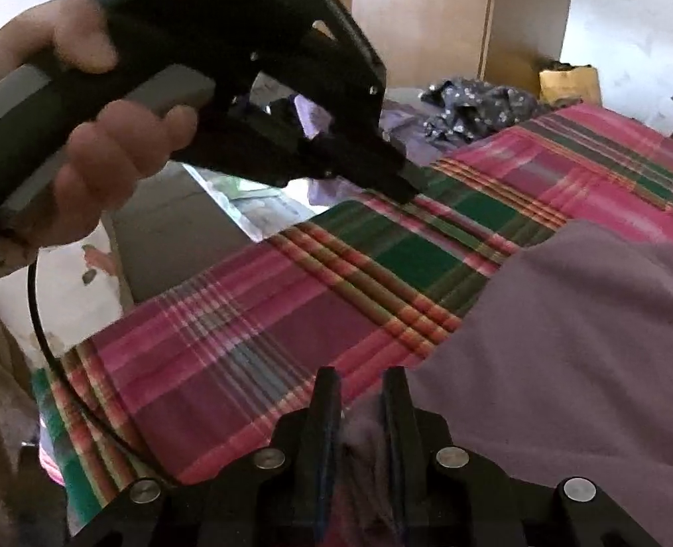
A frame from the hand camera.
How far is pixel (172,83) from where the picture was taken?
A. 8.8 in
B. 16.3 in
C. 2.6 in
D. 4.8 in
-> D. 4.8 in
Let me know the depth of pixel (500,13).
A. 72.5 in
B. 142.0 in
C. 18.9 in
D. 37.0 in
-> D. 37.0 in
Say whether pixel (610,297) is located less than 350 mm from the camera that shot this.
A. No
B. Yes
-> B. Yes
